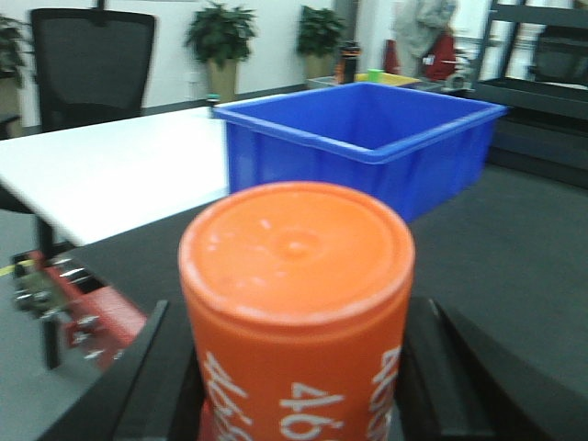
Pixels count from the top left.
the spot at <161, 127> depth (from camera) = 152 centimetres
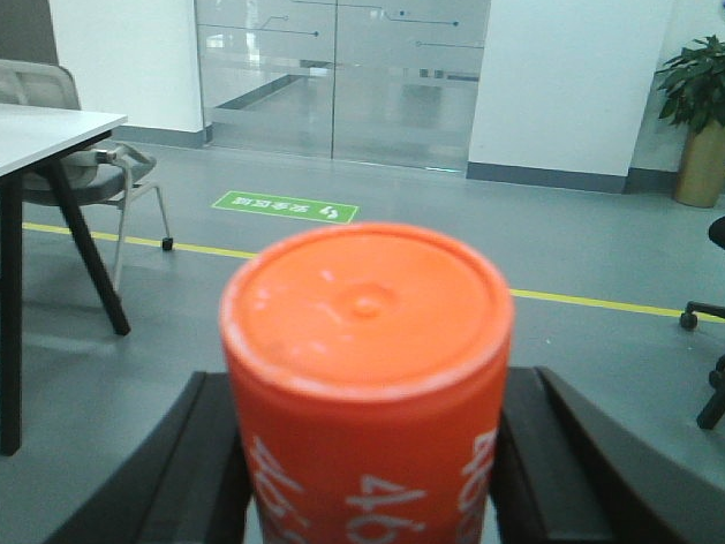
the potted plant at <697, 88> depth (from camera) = 308 centimetres
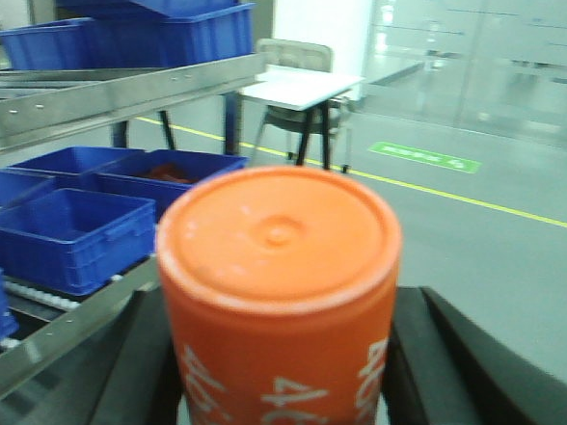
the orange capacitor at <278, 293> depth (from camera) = 8 centimetres
